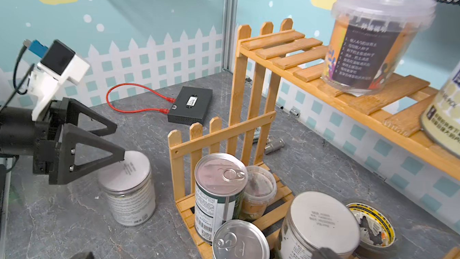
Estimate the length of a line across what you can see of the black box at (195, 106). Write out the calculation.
Physical size ≈ 10.1 cm
Opposite edges: (174, 103), (208, 108)
Apparent size = √((208 - 174)² + (108 - 103)²) = 34 px
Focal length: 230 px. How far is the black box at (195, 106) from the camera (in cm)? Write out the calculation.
Distance from the camera = focal length · physical size / apparent size = 230 · 10.1 / 34 = 68.3 cm
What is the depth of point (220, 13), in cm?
82.3
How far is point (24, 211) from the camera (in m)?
0.43
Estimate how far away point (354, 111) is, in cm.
20.0
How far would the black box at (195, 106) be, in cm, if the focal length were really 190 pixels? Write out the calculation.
Distance from the camera = focal length · physical size / apparent size = 190 · 10.1 / 34 = 56.4 cm
